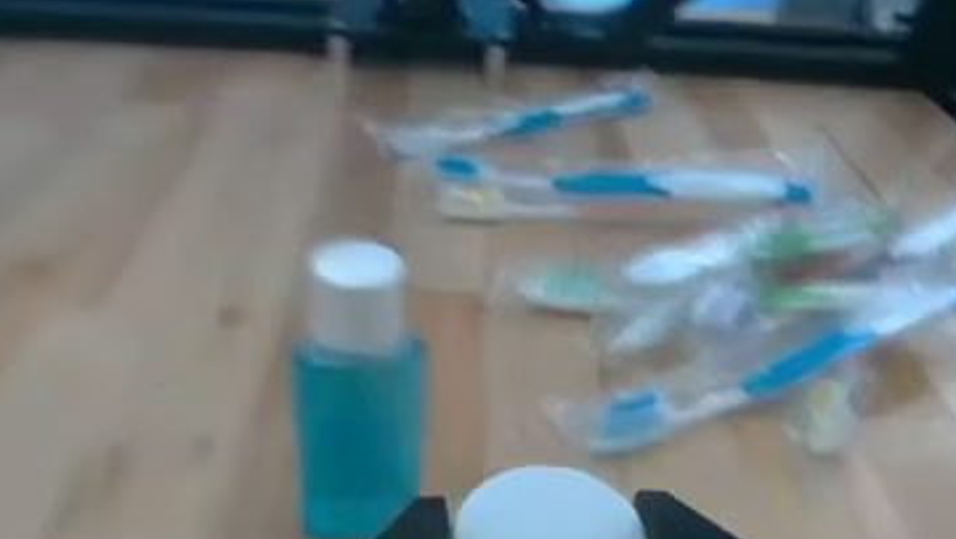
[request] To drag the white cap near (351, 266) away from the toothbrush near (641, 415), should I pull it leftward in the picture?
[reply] yes
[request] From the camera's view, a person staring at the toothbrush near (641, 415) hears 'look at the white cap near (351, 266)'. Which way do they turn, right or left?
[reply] left
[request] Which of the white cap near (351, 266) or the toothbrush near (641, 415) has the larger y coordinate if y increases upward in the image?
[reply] the white cap
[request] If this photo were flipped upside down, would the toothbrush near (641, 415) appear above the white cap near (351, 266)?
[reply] yes
